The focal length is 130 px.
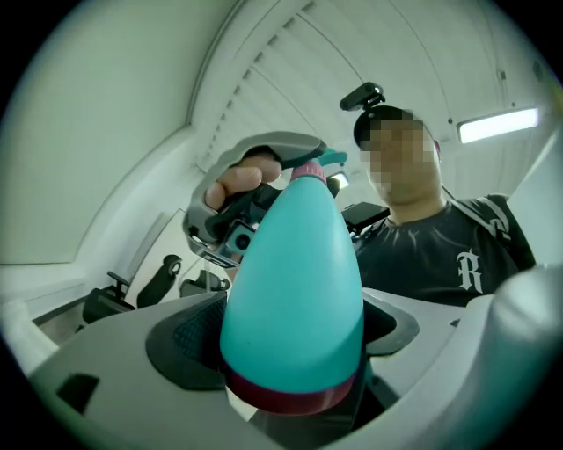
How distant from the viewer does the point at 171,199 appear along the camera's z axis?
1.98 meters

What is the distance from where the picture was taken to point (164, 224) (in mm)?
1860

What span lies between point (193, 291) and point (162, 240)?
1.14 metres

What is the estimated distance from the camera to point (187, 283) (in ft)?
3.44

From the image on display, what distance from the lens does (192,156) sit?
197.5 centimetres

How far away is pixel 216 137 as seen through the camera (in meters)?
1.90

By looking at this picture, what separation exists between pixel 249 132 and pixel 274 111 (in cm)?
53.4

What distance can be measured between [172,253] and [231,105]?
2.29 m

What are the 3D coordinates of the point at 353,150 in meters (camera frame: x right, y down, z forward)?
(0.851, -0.940, 1.440)

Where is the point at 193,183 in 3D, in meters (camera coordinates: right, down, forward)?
(-1.850, -0.853, 2.318)

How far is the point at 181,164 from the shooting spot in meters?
1.81

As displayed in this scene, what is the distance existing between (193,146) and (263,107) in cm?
131.5

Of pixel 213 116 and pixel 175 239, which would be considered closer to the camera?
pixel 213 116

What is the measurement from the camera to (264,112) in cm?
137.5

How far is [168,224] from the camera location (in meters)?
1.69

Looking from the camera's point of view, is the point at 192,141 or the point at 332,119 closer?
the point at 332,119
